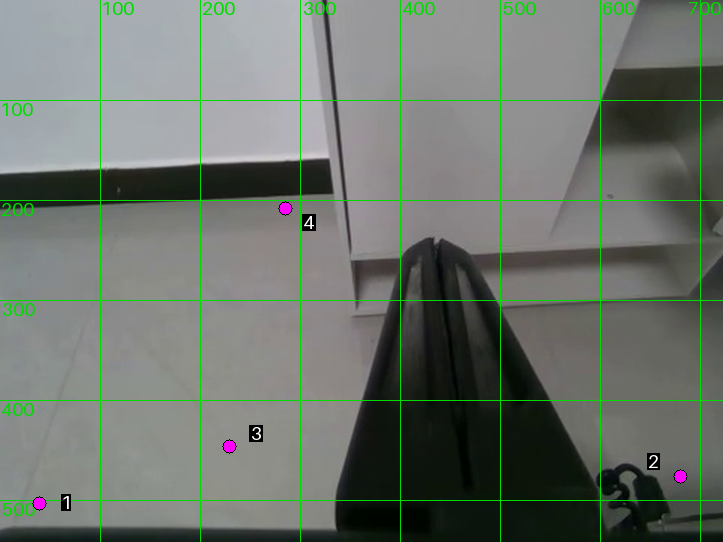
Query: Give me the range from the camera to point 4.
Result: Approximately 89.1 cm.
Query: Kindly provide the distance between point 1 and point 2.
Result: Approximately 81.6 cm.
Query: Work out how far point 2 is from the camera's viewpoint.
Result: Approximately 61.6 cm.
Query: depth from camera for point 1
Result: Approximately 61.3 cm.
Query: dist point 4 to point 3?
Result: Approximately 42.1 cm.
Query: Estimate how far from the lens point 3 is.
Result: Approximately 64.8 cm.
